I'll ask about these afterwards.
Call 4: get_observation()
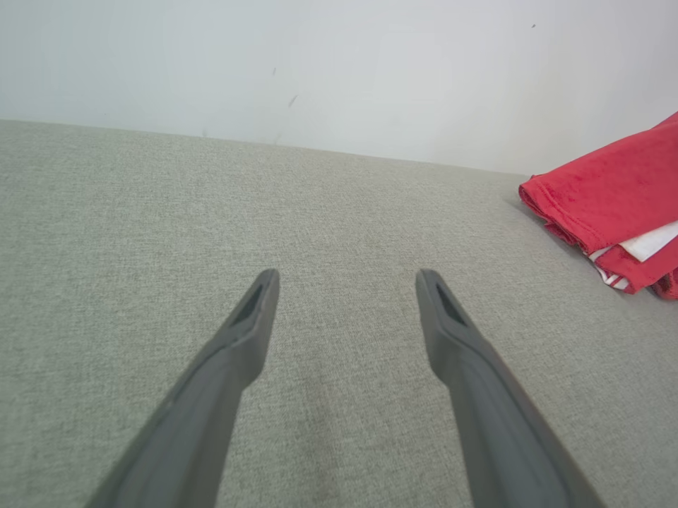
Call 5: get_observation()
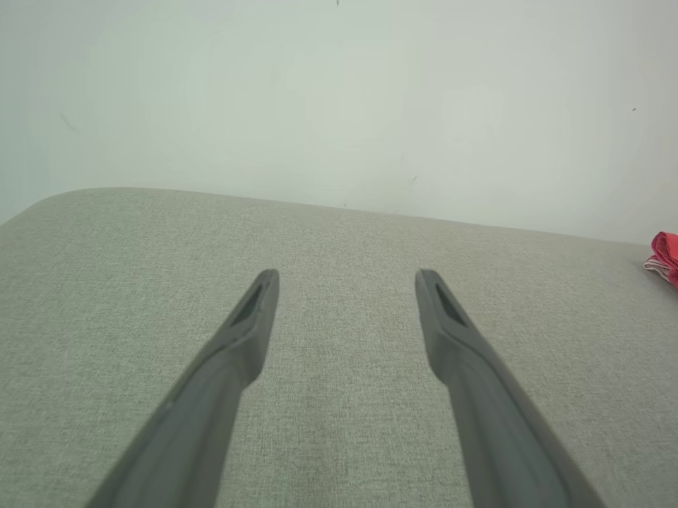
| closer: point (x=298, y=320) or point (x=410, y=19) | point (x=298, y=320) |
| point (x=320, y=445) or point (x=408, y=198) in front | point (x=320, y=445) |
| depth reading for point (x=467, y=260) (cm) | 37.0 |
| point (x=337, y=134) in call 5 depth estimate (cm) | 57.3 |
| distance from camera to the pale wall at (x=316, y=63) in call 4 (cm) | 48.1 |
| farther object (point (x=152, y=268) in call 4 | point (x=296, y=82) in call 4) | point (x=296, y=82) in call 4 |
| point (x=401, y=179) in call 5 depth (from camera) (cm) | 62.7 |
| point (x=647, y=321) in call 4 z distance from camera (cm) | 27.9 |
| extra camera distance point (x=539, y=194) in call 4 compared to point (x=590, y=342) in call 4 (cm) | 12.2 |
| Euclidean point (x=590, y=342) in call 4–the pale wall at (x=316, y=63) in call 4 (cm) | 46.4 |
